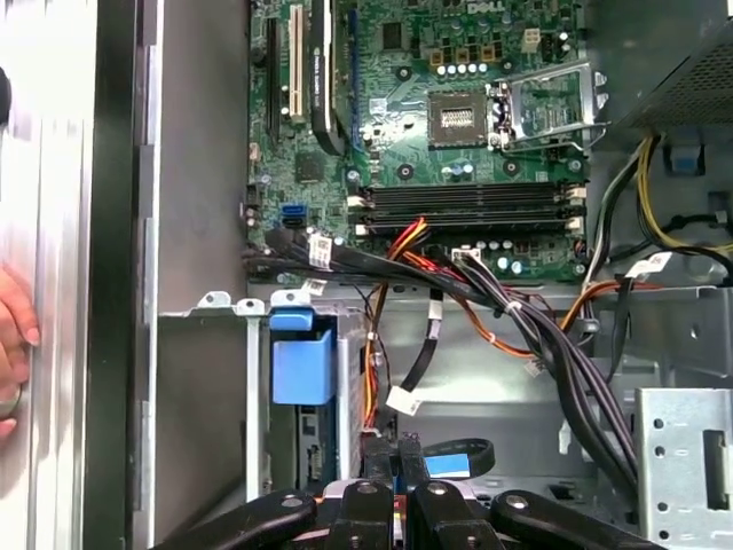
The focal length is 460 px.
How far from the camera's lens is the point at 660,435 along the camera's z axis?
16.6cm

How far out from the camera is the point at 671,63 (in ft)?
0.711

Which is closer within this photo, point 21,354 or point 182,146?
point 182,146

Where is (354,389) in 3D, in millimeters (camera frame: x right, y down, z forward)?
(-5, 53, 222)

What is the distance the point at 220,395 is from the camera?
295mm

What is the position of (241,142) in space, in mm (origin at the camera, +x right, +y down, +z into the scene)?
(-91, -101, 335)

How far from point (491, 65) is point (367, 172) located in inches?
4.60

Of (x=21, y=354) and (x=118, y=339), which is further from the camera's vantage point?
(x=21, y=354)

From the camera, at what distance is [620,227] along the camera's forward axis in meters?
0.313

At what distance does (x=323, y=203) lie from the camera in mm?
333

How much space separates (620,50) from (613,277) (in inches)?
5.64

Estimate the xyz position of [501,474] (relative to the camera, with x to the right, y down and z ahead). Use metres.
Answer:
(0.098, 0.139, 0.323)

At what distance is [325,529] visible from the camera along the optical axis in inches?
4.08

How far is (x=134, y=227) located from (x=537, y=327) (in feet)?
0.678

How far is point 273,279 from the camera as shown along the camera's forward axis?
13.21 inches

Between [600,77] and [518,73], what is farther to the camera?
[518,73]

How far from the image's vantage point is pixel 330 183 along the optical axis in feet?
1.095

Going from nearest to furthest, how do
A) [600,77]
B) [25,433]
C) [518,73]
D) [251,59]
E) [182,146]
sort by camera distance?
[182,146] < [600,77] < [518,73] < [251,59] < [25,433]

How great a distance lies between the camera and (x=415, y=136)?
328 mm

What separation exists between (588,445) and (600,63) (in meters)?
0.240

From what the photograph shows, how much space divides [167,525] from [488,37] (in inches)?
14.31

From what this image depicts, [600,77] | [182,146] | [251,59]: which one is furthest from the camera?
[251,59]

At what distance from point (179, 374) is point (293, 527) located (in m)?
0.168
